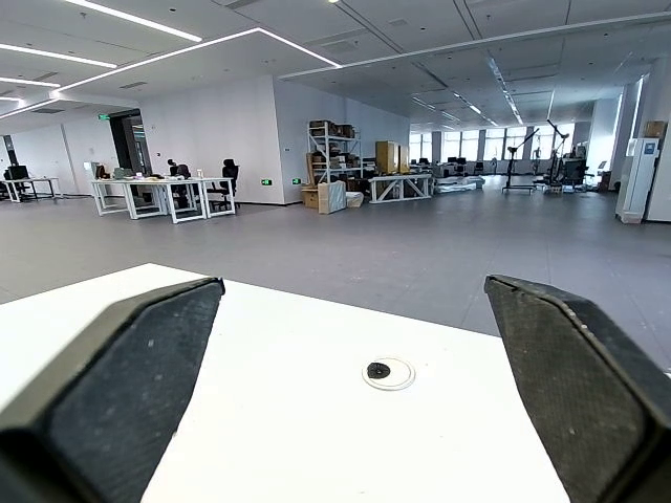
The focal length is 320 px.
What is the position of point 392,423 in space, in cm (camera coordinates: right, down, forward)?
(3.9, 14.1, 28.7)

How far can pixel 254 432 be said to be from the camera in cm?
27.6

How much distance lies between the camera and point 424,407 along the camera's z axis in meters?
0.305

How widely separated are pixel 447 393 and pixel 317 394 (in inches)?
5.13

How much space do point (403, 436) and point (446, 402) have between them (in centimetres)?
6.0

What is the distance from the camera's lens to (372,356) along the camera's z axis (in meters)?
0.380

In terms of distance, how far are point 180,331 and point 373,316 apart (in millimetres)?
398

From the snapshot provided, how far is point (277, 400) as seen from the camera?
0.312 meters

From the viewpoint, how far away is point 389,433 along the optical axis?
0.910ft

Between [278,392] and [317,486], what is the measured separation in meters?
0.109

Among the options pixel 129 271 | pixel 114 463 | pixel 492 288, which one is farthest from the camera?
pixel 129 271

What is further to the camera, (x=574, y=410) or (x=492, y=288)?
(x=492, y=288)

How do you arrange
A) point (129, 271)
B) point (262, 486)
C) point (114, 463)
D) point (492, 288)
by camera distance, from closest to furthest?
point (114, 463) → point (492, 288) → point (262, 486) → point (129, 271)

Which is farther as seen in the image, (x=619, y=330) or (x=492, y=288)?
(x=492, y=288)

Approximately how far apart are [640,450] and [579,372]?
1.5cm

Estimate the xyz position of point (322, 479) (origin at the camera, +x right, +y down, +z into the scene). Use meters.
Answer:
(-0.020, 0.157, 0.236)

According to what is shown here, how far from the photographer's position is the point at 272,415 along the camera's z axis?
0.294m

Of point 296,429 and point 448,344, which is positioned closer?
point 296,429

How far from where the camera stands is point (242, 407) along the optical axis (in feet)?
1.000

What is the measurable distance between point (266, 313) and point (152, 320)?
426 mm

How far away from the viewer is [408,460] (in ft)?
0.831

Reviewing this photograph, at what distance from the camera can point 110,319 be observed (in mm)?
66

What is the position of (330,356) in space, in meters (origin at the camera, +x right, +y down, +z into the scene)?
(-0.022, 0.107, 0.380)
